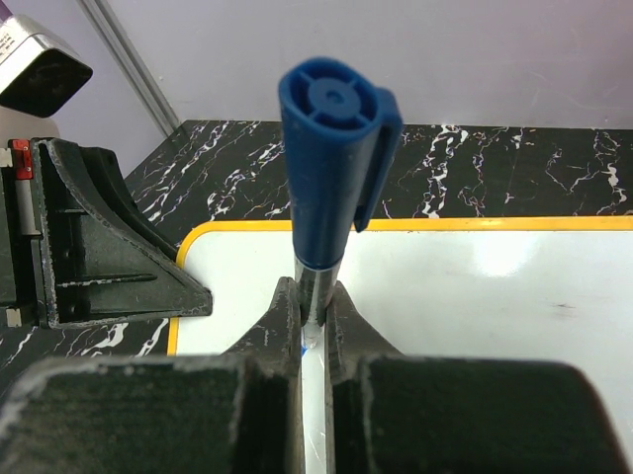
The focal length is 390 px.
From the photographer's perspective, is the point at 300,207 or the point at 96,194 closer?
the point at 300,207

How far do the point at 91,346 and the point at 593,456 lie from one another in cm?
49.0

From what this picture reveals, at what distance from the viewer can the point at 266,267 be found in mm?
210

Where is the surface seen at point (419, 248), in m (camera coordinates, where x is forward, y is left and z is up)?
(0.180, -0.046, -0.003)

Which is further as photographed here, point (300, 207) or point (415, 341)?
point (415, 341)

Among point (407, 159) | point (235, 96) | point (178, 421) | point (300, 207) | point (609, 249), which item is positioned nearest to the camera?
point (178, 421)

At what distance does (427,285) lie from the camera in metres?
0.17

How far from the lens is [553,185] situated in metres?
0.41

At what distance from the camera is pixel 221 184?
57.1cm

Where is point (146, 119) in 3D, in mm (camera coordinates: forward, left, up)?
(719, 325, 227)

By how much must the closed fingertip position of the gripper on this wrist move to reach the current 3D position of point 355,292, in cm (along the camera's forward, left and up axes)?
(4.0, -1.9, -0.6)

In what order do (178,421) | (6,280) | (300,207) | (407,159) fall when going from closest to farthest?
(178,421) → (300,207) → (6,280) → (407,159)

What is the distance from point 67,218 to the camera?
0.682ft

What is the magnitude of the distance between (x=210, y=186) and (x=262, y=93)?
7.04 inches

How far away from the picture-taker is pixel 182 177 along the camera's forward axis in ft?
2.01

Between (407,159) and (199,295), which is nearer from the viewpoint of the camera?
(199,295)

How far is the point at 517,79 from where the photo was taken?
44.1cm

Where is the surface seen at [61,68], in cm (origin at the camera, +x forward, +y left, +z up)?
(21.2, 14.3, 9.6)

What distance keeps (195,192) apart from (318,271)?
53.3 cm

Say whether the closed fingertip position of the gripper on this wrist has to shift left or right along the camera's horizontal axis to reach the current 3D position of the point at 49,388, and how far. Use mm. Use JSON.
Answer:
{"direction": "left", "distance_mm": 21}

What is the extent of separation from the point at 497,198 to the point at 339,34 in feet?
0.94

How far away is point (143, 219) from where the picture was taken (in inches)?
9.72

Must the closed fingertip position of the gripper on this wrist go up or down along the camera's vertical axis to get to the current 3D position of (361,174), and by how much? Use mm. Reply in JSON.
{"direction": "up", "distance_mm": 29}

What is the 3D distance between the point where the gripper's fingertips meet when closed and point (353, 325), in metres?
0.05

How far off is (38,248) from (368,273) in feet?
0.55

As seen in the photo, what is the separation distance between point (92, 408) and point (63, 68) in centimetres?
24.6

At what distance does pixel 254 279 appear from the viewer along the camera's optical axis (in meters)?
0.21
